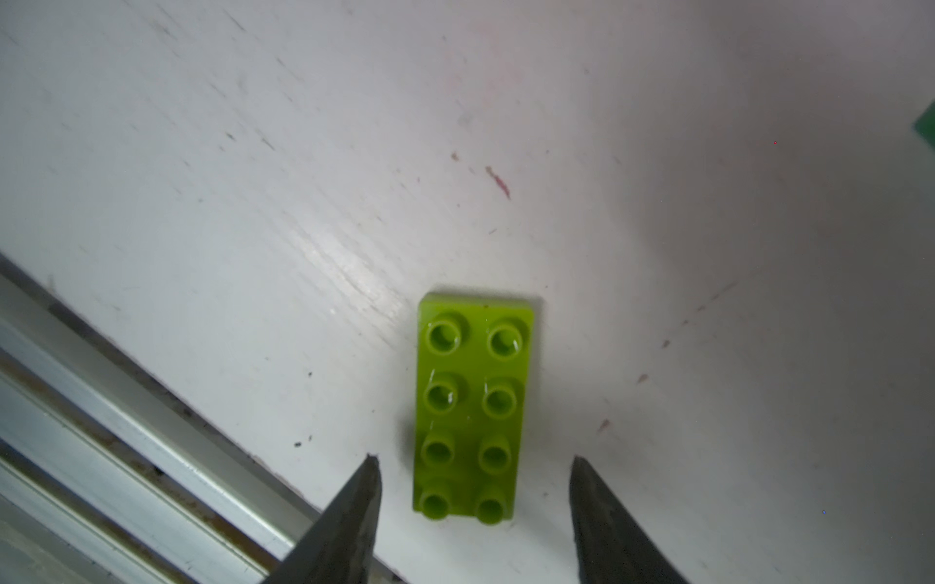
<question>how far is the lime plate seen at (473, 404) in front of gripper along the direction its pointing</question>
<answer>Close to 0.8 centimeters.</answer>
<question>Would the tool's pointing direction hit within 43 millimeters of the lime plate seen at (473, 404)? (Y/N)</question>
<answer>Y</answer>
